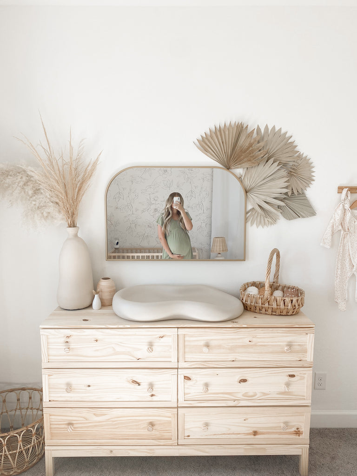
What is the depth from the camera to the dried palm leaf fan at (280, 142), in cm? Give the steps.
Edges: (257, 126), (294, 161)
Real size across the view ≈ 29.8 cm
Size in pixels = √((294 - 257)² + (161 - 126)²) = 51 px
Focal length ≈ 360 px
Distance from the camera = focal length · real size / size in pixels = 360 · 29.8 / 51 = 210.4 cm
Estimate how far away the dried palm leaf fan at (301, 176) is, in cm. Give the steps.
Edges: (299, 152), (302, 193)
Real size across the view ≈ 23.8 cm
Size in pixels = √((302 - 299)² + (193 - 152)²) = 41 px
Distance from the camera = focal length · real size / size in pixels = 360 · 23.8 / 41 = 209.0 cm
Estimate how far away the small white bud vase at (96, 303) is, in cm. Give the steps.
Edges: (96, 294), (96, 310)
Real size across the view ≈ 9.0 cm
Size in pixels = 310 - 294 = 16 px
Distance from the camera = focal length · real size / size in pixels = 360 · 9.0 / 16 = 202.5 cm
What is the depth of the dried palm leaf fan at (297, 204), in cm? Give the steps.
Edges: (278, 207), (313, 208)
Real size across the view ≈ 20.9 cm
Size in pixels = √((313 - 278)² + (208 - 207)²) = 35 px
Distance from the camera = focal length · real size / size in pixels = 360 · 20.9 / 35 = 215.0 cm
